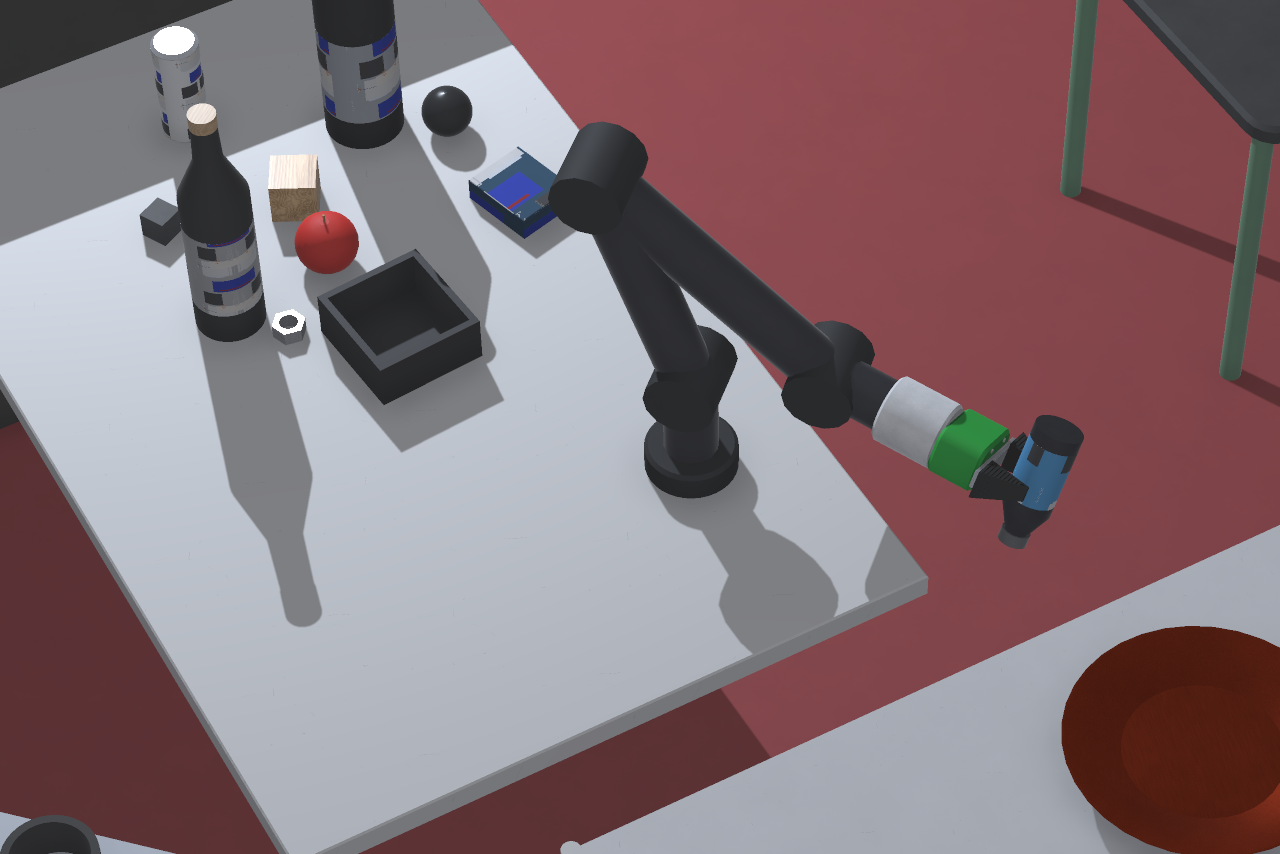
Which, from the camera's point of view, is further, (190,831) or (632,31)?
(632,31)

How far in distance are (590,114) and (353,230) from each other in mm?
1241

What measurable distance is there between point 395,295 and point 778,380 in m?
0.986

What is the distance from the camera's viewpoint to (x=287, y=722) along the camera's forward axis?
12.505 feet

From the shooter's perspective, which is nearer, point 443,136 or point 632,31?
point 443,136

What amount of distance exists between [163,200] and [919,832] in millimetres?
1443

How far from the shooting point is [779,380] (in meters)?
5.050

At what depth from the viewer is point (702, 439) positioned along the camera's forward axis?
3.949 meters

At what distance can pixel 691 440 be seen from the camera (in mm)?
3946

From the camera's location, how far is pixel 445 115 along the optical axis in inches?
169.22

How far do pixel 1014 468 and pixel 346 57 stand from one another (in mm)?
884

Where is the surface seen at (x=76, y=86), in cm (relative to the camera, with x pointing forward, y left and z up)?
(440.4, 63.6, 38.4)

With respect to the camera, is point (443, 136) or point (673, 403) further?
point (443, 136)

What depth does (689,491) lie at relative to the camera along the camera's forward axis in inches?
156.51

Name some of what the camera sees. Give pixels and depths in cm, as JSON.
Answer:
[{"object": "bottle", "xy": [1040, 476], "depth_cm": 382.7}]

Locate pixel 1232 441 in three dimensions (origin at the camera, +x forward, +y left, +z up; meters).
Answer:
(4.966, -0.754, -0.018)

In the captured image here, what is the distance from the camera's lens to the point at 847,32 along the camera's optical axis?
5.476m

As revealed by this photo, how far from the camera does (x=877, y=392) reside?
388.1cm
